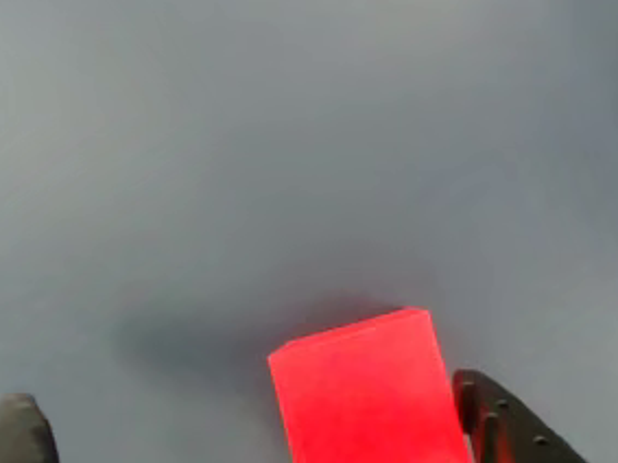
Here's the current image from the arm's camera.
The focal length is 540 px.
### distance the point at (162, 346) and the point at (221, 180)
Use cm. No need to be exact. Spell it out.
Five centimetres.

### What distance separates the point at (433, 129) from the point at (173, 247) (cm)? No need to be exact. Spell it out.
Eight centimetres.

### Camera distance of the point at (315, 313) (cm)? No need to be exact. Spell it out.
Fifteen centimetres.

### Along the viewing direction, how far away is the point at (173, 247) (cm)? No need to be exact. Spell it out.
Sixteen centimetres.

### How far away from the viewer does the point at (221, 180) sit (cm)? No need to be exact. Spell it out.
Sixteen centimetres.

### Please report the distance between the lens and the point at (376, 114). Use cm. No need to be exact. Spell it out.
Sixteen centimetres.

